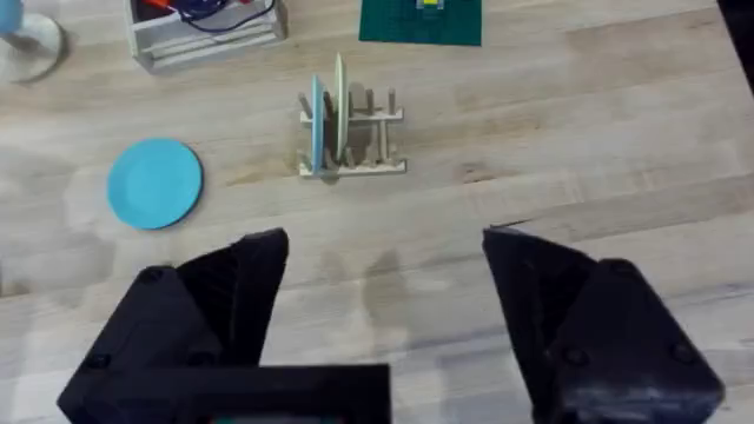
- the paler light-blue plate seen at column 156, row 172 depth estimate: 53 centimetres.
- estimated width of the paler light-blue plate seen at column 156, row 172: 12 centimetres.
